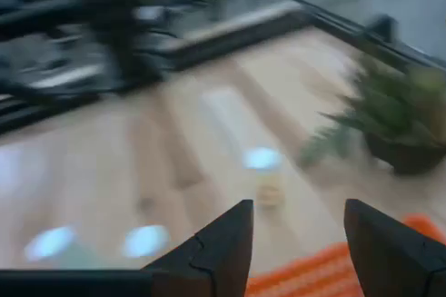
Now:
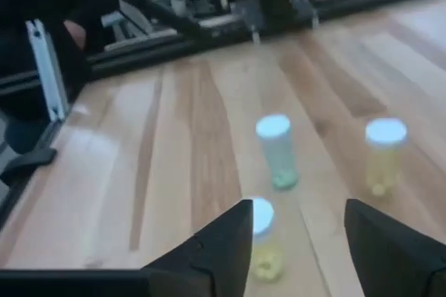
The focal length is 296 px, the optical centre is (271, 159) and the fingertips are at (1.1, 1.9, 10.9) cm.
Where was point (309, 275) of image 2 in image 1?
out of view
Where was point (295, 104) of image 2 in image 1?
[126, 180]
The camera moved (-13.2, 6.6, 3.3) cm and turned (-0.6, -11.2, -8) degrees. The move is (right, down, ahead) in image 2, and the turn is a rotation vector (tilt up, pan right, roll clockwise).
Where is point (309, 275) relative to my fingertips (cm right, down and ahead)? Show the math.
Same point in image 1: out of view, so can't triangulate
Depth by eye ≈ 19.6 cm
Right of the camera = (x - centre x) × depth / focal length = (309 - 271) × 19.6 / 296 = 2.5 cm
Down from the camera = (y - centre y) × depth / focal length = (275 - 159) × 19.6 / 296 = 7.7 cm
From the fingertips = (right, down, depth) - fingertips = (2.5, 7.7, 19.6) - (1.1, 1.9, 10.9) = (1.4, 5.8, 8.7) cm
If I closed now, would that point be between the fingertips? no
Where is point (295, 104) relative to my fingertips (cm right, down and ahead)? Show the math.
Same point in image 1: (126, 180)
Lens distortion: small
Corrected for the turn = (126, 180) rotated by (0.6, 11.2, 8) degrees = (191, 160)
Parallax in x = 191 - 295 = -104 px
Pixels from centre = 191 - 271 = -80 px
Depth = (focal length × move right - pixels from centre × move ahead) / parallax = (296 × (-13.2) - (-80) × 3.3) / (-104) = (-3907.2 - (-264)) / (-104) = -3643.2 / (-104) = 35.0 cm
Right of the camera = (x - centre x) × depth / focal length = (295 - 271) × 35.0 / 296 = 2.8 cm
Down from the camera = (y - centre y) × depth / focal length = (104 - 159) × 35.0 / 296 = -6.5 cm
From the fingertips = (right, down, depth) - fingertips = (2.8, -6.5, 35.0) - (1.1, 1.9, 10.9) = (1.7, -8.4, 24.1) cm
If I closed now, would that point be between the fingertips? no
